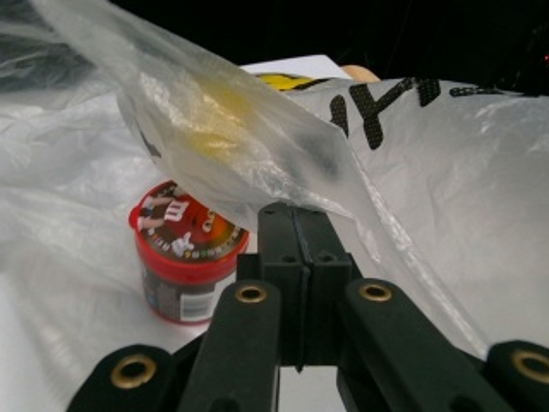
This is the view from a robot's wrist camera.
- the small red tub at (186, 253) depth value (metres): 0.190
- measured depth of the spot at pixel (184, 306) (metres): 0.217
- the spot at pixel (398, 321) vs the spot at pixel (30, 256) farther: spot at pixel (30, 256)
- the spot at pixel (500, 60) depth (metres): 1.354
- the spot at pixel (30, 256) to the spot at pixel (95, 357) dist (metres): 0.089
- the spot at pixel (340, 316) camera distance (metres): 0.072
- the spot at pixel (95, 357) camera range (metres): 0.215
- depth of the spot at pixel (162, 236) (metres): 0.193
